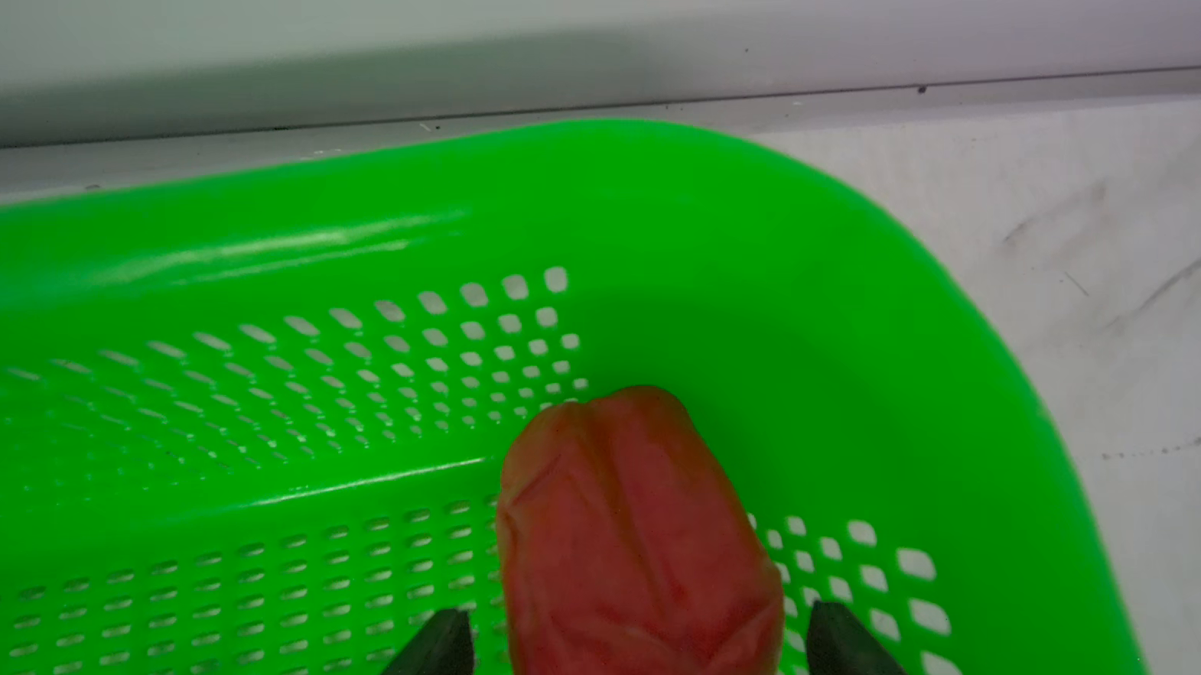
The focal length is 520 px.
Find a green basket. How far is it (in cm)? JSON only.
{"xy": [233, 376], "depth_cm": 9.9}
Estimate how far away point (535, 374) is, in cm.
12.5
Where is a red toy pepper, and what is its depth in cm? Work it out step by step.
Location: (641, 583)
Endpoints: (510, 645), (747, 519)
Size in the image = √((747 - 510)² + (645 - 519)²) = 268 px
Real size ≈ 5.4 cm
Depth = focal length × real size / size in the image = 520 × 5.4 / 268 = 10.5 cm
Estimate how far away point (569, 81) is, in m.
0.189
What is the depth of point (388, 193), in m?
0.078
